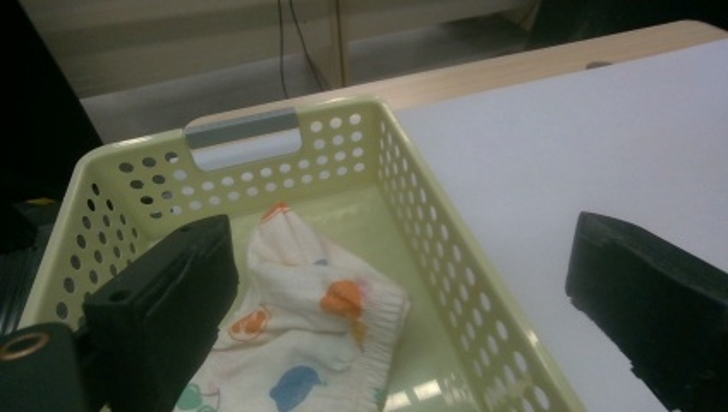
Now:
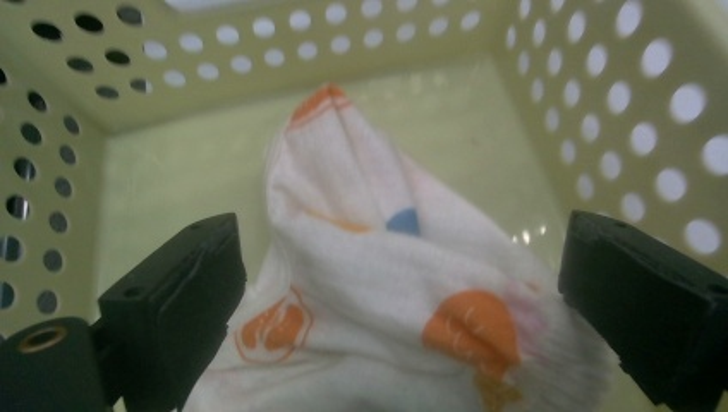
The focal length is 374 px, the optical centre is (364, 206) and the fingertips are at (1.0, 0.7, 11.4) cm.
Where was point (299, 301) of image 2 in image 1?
[264, 308]
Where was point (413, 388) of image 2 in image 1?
[322, 342]
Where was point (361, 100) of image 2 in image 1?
[302, 212]
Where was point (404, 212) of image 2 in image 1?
[320, 260]
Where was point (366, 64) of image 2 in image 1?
[303, 193]
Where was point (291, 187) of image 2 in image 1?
[260, 252]
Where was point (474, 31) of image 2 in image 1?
[363, 172]
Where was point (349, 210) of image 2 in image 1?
[290, 259]
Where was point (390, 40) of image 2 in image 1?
[316, 179]
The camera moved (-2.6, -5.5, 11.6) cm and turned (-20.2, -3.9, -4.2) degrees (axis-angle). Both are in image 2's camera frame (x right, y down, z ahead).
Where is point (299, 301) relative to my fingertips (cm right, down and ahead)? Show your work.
Same point in image 1: (264, 308)
Lens distortion: small
With the camera's turn undone = (264, 308) rotated by (20.2, 3.9, 4.2) degrees = (291, 167)
Shift in y = 167 − 301 = -134 px
Pixels from centre = 167 − 206 = -39 px
Depth = (focal length × move down − pixels from centre × move ahead) / shift = (374 × (-5.5) − (-39) × 11.6) / (-134) = (-2057 − (-452.4)) / (-134) = -1604.6 / (-134) = 12.0 cm
Right of the camera = (x − centre x) × depth / focal length = (299 − 364) × 12.0 / 374 = -2.1 cm
Down from the camera = (y − centre y) × depth / focal length = (301 − 206) × 12.0 / 374 = 3.0 cm
Offset = (right, down, depth) − fingertips = (-2.1, 3.0, 12.0) − (1.0, 0.7, 11.4) = (-3.1, 2.3, 0.6) cm
Between the fingers? no
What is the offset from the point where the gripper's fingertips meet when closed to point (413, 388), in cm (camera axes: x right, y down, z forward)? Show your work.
Same point in image 1: (322, 342)
Lens distortion: small
With the camera's turn undone = (322, 342) rotated by (20.2, 3.9, 4.2) degrees = (345, 202)
Shift in y = 202 − 388 = -186 px
Pixels from centre = 202 − 206 = -4 px
Depth = (focal length × move down − pixels from centre × move ahead) / shift = (374 × (-5.5) − (-4) × 11.6) / (-186) = (-2057 − (-46.4)) / (-186) = -2010.6 / (-186) = 10.8 cm
Right of the camera = (x − centre x) × depth / focal length = (413 − 364) × 10.8 / 374 = 1.4 cm
Down from the camera = (y − centre y) × depth / focal length = (388 − 206) × 10.8 / 374 = 5.3 cm
Offset = (right, down, depth) − fingertips = (1.4, 5.3, 10.8) − (1.0, 0.7, 11.4) = (0.4, 4.6, -0.6) cm
Between the fingers? no
